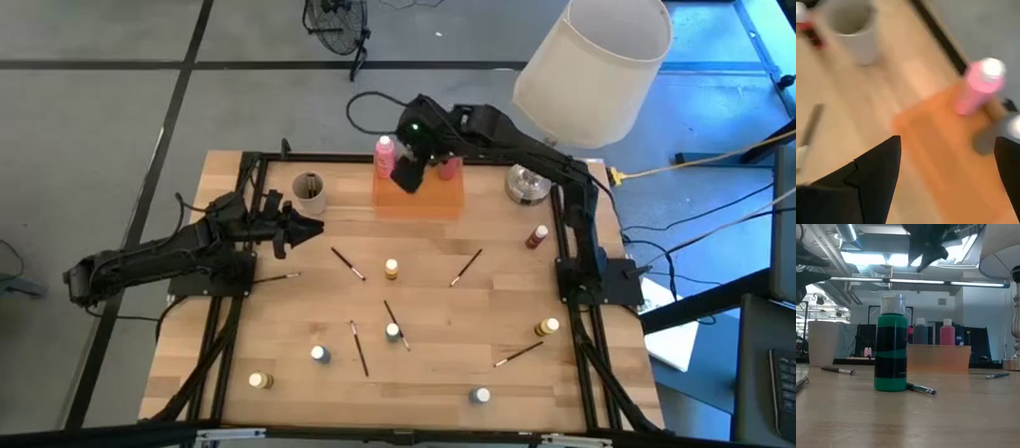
The grey bottle @ x=1014, y=129 — how far ahead of the fingertips along the approach axis? Answer in a sentence.
For the fingertips to be even with the grey bottle @ x=1014, y=129, the arm must advance 13cm.
Could you tell me how far to the left or right the grey bottle @ x=1014, y=129 is from the fingers? Answer in a sentence.
The lateral offset of the grey bottle @ x=1014, y=129 from the gripper fingertips is 9cm to the right.
